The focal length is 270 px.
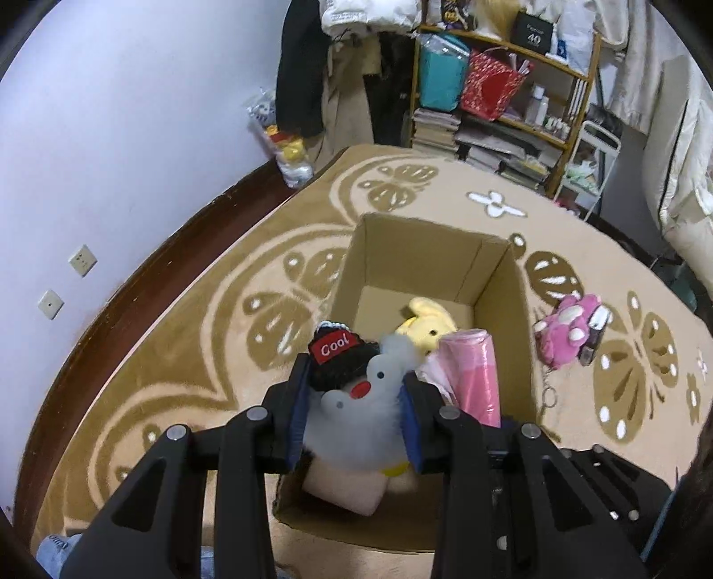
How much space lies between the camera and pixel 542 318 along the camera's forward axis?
297mm

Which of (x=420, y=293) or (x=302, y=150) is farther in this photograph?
(x=302, y=150)

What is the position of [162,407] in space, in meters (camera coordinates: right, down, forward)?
(-0.215, 0.132, 0.235)

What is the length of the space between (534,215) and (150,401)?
66.2cm

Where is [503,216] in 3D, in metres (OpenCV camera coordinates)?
(0.257, -0.127, 0.406)

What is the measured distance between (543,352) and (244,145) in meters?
1.246

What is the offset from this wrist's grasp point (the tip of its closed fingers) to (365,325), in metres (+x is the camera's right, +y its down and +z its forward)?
(0.013, 0.002, 0.159)

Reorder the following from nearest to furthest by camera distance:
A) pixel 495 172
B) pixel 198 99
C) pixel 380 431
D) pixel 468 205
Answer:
pixel 380 431 < pixel 468 205 < pixel 198 99 < pixel 495 172

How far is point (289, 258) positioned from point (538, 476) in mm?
359

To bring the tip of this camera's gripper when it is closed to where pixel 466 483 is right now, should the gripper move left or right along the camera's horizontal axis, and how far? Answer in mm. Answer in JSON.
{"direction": "right", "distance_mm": 26}

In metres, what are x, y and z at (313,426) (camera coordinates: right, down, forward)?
(-0.017, 0.057, 0.105)

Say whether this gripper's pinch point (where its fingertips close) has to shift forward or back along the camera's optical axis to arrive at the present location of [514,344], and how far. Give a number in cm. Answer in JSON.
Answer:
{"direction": "forward", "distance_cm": 5.3}

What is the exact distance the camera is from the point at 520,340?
6.94 inches

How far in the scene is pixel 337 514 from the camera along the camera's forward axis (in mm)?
156

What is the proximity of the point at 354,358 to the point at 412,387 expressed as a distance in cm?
2.5

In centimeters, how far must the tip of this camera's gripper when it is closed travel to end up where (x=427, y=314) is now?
13.6

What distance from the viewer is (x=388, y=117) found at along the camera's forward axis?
1.018m

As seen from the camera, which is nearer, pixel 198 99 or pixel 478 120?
pixel 198 99

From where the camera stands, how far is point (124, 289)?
77.7 cm

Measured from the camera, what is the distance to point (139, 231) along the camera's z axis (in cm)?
77.5

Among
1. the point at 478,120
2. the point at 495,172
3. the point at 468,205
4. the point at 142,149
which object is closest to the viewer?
the point at 468,205

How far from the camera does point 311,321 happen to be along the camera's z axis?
1.009 ft

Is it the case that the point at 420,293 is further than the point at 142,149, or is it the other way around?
the point at 142,149

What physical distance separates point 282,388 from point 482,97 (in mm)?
1085

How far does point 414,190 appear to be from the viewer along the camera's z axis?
0.449m

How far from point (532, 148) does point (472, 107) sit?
1.151 ft

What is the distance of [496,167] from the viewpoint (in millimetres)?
976
